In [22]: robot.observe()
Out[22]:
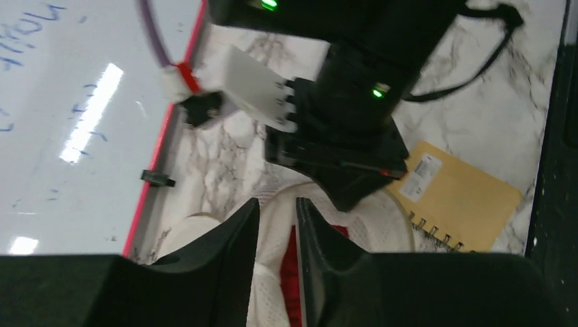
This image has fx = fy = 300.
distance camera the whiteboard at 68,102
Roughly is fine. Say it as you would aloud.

Thirty-six centimetres.

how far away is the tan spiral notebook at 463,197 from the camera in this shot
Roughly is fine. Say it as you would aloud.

Twenty-eight centimetres.

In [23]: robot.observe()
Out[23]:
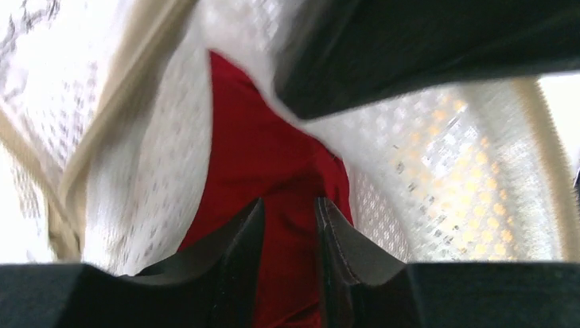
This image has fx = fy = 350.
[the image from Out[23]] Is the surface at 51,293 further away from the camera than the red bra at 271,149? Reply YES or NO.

NO.

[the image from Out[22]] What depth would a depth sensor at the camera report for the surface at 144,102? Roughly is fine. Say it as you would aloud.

Thirty-eight centimetres.

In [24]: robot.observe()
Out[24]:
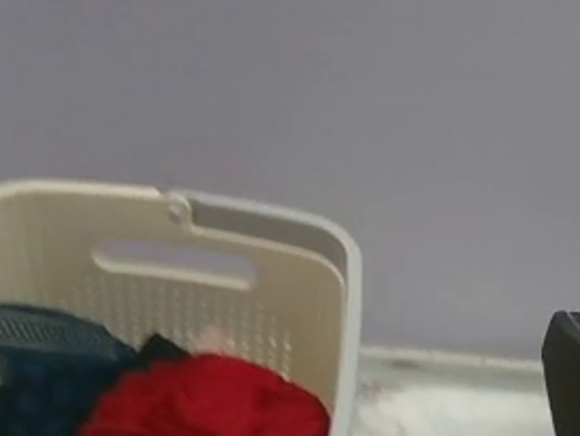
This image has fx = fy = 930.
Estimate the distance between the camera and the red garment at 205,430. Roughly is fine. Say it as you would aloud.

Fifty-three centimetres.

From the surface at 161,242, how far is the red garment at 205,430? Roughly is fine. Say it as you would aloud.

Fifteen centimetres.

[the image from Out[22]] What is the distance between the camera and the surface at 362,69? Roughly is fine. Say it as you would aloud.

Sixteen centimetres.

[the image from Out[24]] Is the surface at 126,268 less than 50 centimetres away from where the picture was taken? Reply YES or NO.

NO.

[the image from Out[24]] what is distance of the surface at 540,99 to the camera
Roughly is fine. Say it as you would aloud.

Sixty-four centimetres.

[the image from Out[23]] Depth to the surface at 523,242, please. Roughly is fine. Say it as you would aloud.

Twenty centimetres.

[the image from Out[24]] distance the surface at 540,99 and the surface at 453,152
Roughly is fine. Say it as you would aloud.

Seven centimetres.

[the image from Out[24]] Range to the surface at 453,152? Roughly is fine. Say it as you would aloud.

Sixty-seven centimetres.

